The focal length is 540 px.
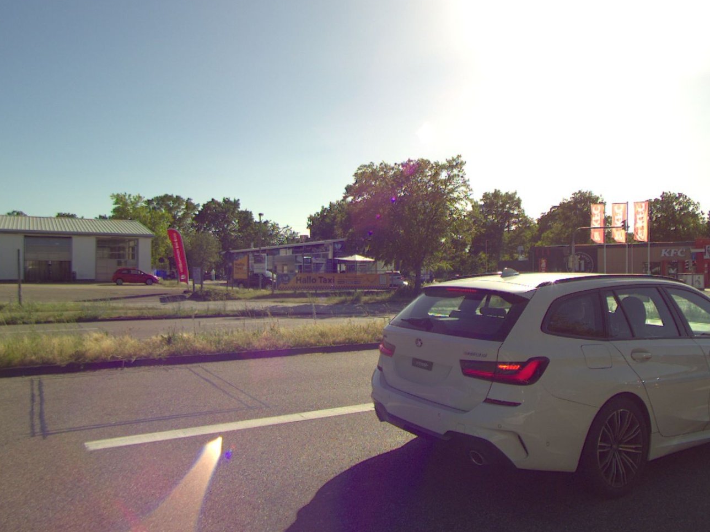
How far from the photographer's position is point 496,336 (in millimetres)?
3391

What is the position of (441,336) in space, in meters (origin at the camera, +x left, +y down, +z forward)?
(-0.58, 0.45, 3.64)

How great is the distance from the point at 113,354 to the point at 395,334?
220 inches

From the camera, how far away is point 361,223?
1199 inches

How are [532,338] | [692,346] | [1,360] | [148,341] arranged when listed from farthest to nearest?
[148,341], [1,360], [692,346], [532,338]

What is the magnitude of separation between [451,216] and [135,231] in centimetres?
3451

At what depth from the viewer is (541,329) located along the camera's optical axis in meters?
3.62

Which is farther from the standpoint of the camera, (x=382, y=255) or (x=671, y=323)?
(x=382, y=255)

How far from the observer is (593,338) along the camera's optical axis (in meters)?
3.72

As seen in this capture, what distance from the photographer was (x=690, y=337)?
14.1ft

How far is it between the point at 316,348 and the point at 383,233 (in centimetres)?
2390

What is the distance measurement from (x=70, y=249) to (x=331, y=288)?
98.9 feet

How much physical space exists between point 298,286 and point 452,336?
1233 inches

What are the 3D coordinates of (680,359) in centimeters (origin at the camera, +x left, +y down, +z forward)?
(-241, 66, 407)

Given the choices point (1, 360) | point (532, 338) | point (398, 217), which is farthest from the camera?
point (398, 217)

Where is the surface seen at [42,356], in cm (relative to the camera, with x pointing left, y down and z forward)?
(440, 122, 755)

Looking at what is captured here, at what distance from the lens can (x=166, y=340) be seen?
878cm

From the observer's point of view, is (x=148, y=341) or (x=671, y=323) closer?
(x=671, y=323)

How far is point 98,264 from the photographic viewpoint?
172 feet

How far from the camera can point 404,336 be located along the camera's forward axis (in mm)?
3943

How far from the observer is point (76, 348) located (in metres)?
7.84

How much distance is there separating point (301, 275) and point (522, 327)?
3154 centimetres

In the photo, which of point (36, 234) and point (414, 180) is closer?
point (414, 180)
